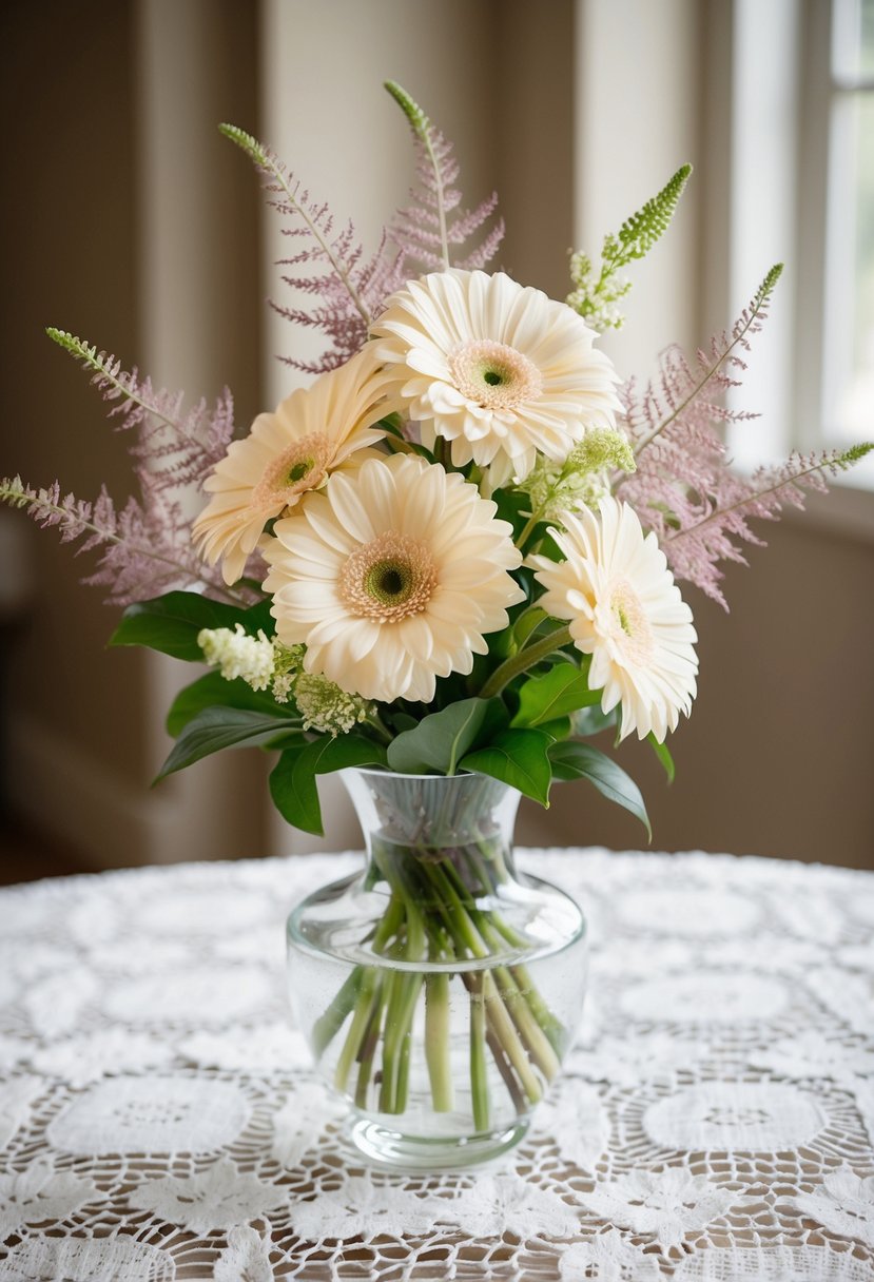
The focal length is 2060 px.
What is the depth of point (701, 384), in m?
0.85
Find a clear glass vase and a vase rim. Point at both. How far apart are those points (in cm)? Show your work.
Clear glass vase: pixel (439, 974), depth ≈ 86.7 cm
Vase rim: pixel (427, 777), depth ≈ 85.2 cm
Gap in the image plane ≈ 8.4 cm
Depth gap = 86.7 - 85.2 = 1.5 cm
Straight-line distance = √(gap in the image plane² + depth gap²) = √(8.4² + 1.5²) = 8.5 cm
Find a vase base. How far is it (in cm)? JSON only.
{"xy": [429, 1146], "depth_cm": 89.1}
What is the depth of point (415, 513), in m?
0.80
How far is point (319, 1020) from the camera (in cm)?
89.5
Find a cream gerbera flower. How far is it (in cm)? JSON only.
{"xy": [392, 579], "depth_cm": 79.8}
